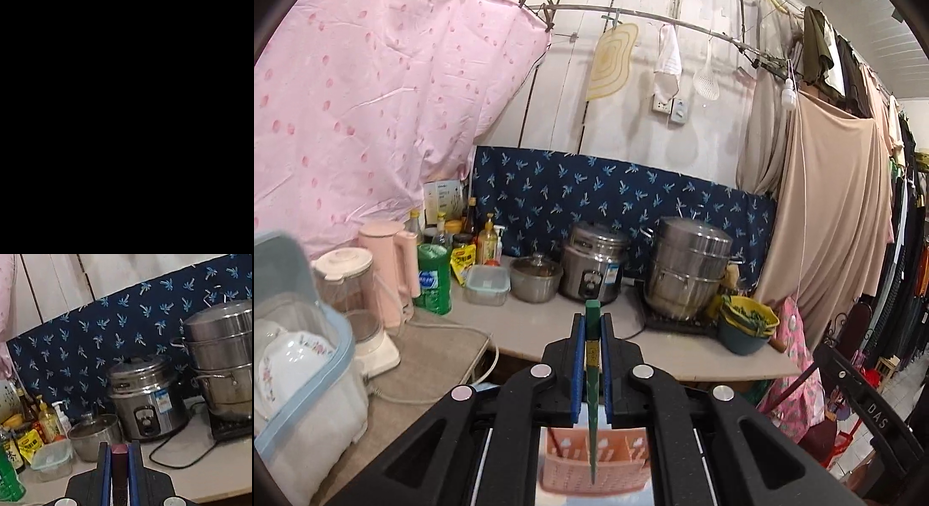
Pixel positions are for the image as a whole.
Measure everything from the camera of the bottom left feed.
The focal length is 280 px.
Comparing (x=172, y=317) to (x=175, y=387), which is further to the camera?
(x=172, y=317)

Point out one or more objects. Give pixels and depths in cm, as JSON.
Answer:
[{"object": "steamer pot", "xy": [236, 359], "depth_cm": 69.6}, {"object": "rice cooker", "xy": [148, 395], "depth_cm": 87.5}]

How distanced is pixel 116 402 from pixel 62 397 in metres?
0.46

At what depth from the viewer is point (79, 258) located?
117.3 centimetres

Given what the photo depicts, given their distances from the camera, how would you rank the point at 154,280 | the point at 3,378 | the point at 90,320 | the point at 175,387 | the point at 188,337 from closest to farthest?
the point at 188,337 < the point at 175,387 < the point at 154,280 < the point at 90,320 < the point at 3,378

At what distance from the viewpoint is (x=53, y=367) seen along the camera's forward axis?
124.8 cm

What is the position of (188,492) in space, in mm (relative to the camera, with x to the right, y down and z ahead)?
(148, 266, 609)

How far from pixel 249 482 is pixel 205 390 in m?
0.32

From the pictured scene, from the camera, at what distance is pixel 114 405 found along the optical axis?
0.95m

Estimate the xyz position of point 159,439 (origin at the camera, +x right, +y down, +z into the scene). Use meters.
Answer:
(0.112, 0.202, 0.922)

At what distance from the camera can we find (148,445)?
910 mm

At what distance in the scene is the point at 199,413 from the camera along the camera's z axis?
40.73 inches

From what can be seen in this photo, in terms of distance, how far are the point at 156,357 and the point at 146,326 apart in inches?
7.58

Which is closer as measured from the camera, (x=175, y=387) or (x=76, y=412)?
(x=175, y=387)

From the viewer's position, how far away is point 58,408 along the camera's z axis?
120.4 centimetres

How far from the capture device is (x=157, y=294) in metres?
1.04

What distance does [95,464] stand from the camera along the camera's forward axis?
900 millimetres

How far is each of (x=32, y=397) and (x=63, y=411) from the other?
166mm
